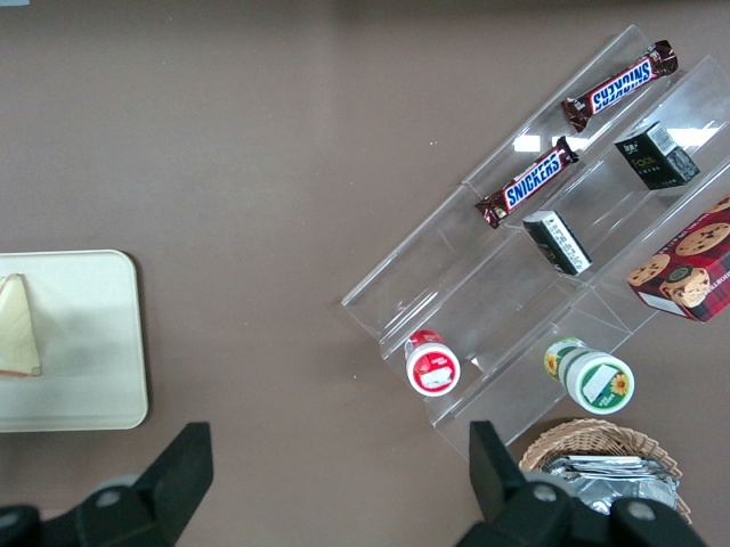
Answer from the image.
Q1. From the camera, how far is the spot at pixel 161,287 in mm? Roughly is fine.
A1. 616 mm

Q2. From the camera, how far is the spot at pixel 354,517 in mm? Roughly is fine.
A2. 649 mm

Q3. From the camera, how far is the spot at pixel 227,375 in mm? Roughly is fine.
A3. 628 mm

